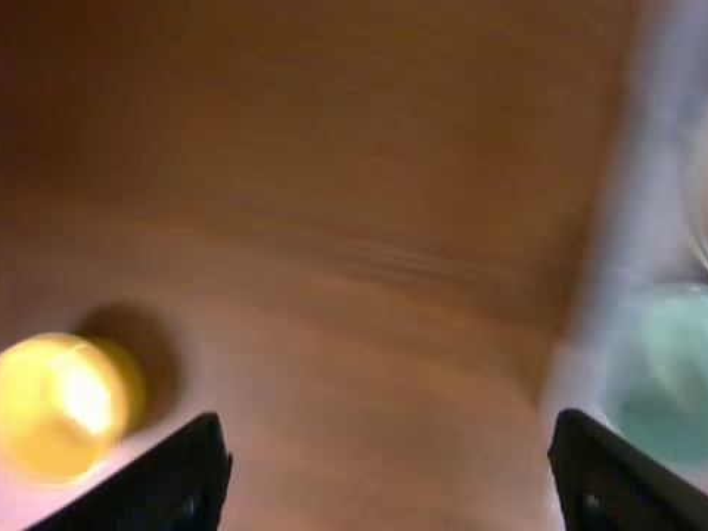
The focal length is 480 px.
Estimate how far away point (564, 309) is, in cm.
37.9
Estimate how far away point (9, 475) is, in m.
0.44
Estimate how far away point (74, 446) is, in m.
0.42
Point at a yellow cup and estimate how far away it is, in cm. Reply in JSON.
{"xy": [58, 393], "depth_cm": 42.7}
